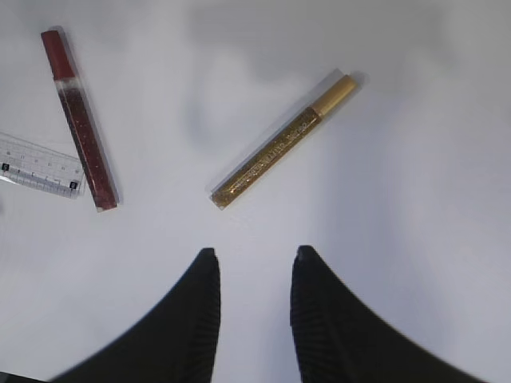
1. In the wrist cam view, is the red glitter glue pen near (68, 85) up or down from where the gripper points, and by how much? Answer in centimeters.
Up 1.6cm
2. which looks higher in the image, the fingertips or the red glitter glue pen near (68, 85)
The red glitter glue pen near (68, 85)
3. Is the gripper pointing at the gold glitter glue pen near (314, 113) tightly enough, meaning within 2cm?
No
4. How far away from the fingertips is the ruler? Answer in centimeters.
24.7cm
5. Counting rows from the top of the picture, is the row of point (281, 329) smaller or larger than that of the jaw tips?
Larger
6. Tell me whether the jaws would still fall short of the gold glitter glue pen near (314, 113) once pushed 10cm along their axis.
Yes
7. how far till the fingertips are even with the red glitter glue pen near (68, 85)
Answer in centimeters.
18.6cm
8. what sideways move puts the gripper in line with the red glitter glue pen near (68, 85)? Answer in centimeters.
Left 12.8cm
